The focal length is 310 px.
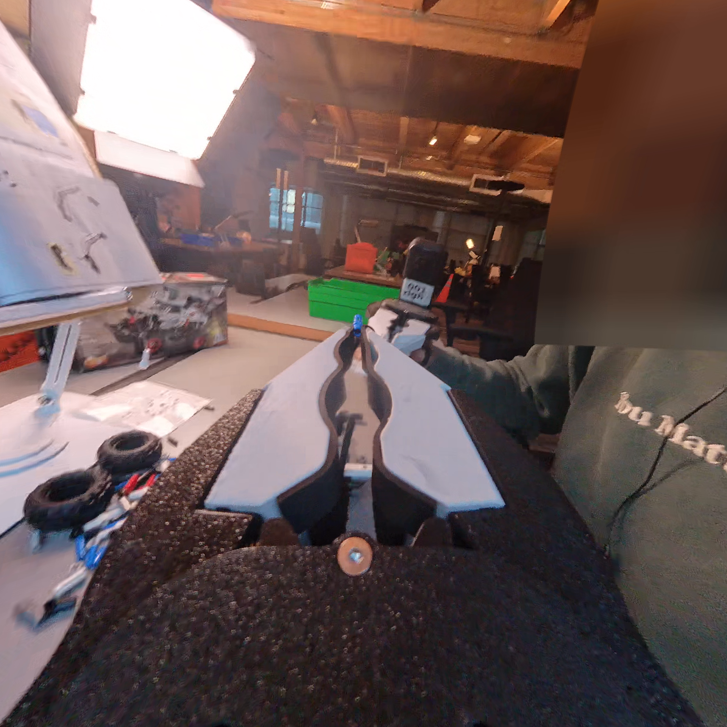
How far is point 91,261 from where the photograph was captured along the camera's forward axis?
31.7 cm

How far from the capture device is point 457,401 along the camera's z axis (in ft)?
0.303

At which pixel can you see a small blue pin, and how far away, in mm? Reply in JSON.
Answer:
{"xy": [357, 323], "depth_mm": 142}

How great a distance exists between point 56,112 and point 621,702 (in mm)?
573

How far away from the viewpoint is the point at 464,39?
9.929 ft

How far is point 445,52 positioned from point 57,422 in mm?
4609

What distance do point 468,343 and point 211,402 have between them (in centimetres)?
306.7

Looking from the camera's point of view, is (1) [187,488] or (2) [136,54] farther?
(2) [136,54]

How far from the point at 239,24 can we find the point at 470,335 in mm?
4585

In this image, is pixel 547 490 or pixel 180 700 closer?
pixel 180 700

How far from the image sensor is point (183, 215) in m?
0.739

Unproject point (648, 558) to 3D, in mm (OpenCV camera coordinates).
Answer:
(205, 140, 219)

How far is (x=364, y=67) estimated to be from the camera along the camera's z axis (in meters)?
3.552

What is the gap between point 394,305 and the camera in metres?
0.374

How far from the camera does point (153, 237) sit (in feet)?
2.226

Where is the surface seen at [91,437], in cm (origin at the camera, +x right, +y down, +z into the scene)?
(-31.2, 8.5, 34.9)

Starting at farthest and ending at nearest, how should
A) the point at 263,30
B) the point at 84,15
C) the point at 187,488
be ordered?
1. the point at 263,30
2. the point at 84,15
3. the point at 187,488

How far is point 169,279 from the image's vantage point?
0.562 metres
